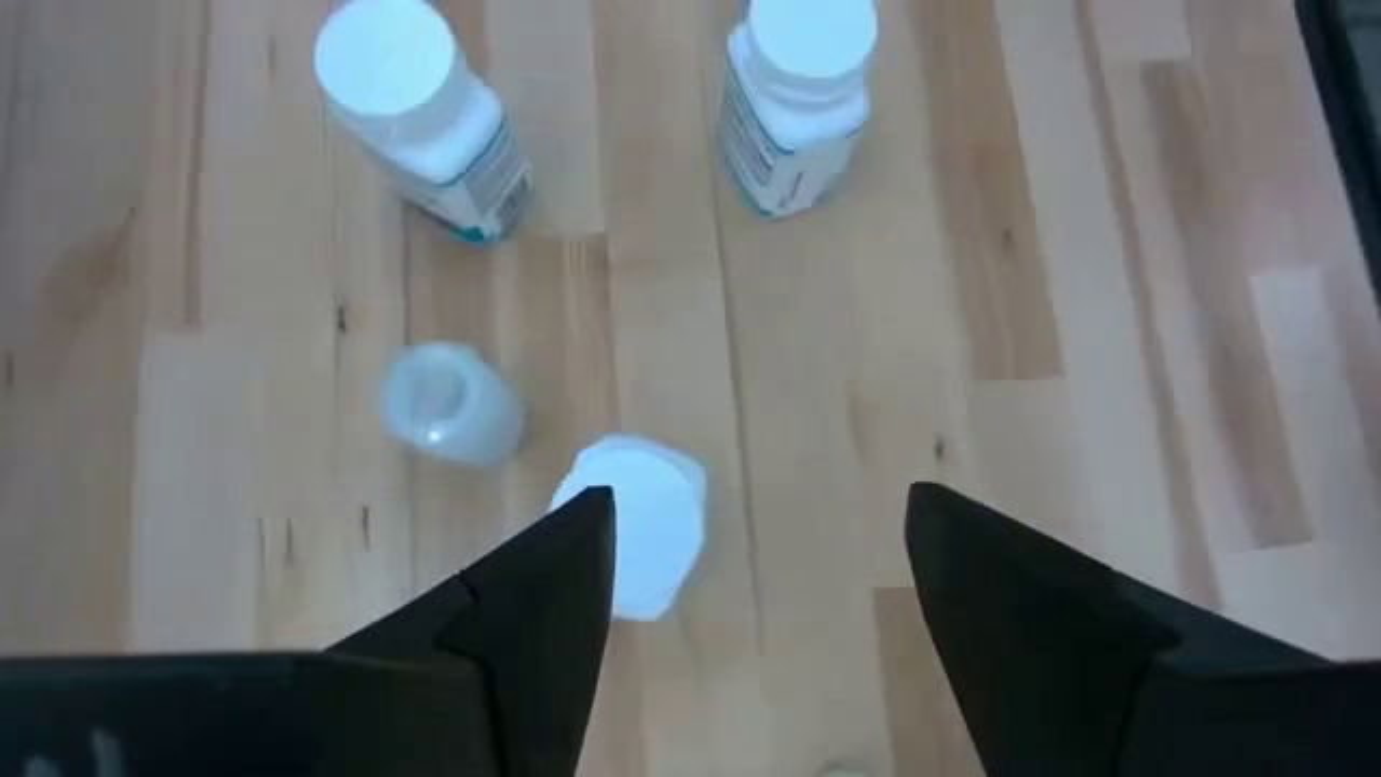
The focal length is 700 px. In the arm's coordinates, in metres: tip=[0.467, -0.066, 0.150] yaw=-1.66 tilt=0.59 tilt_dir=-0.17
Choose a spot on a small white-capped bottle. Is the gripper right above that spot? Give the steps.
Small white-capped bottle: pixel (637, 519)
Where the gripper would land: (703, 546)
Gap right in the picture ≈ -0.021 m
Gap up in the picture ≈ 0.004 m
Picture right, in the arm's axes = (cos(yaw), sin(yaw)) = (cos(-1.66), sin(-1.66)) = (-0.089, -0.996)
Picture up, in the arm's axes = (-sin(yaw), cos(yaw)) = (0.996, -0.089)
Move = gap right × picture right + gap up × picture up = -0.021 × (-0.089, -0.996) + 0.004 × (0.996, -0.089) = (0.006, 0.021) m
Target = tip + move = (0.467, -0.066) + (0.006, 0.021) = (0.473, -0.045) m
Length of the move = √(0.006² + 0.021²) = 0.022 m
Lined up (within 0.02 m)? 0.022 ≥ 0.02, so no
